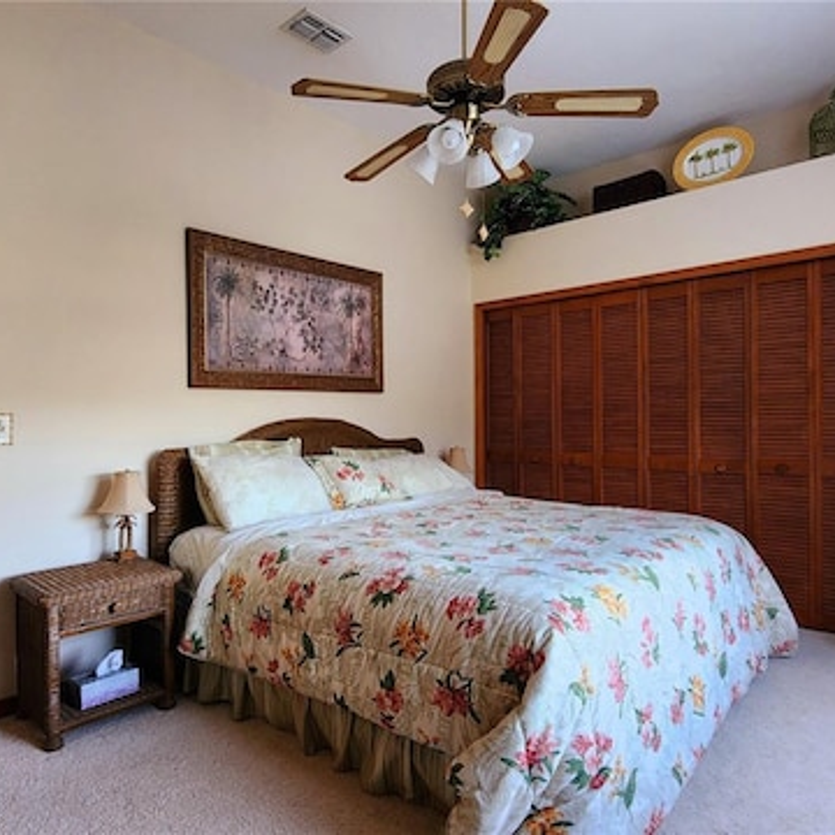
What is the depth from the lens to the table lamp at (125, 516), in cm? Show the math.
Opposite edges: (108, 477), (137, 555)
Physical size across the view ≈ 35.2 cm
Apparent size = √((137 - 108)² + (555 - 477)²) = 83 px
Focal length ≈ 640 px
Distance from the camera = focal length × physical size / apparent size = 640 × 35.2 / 83 = 271.4 cm
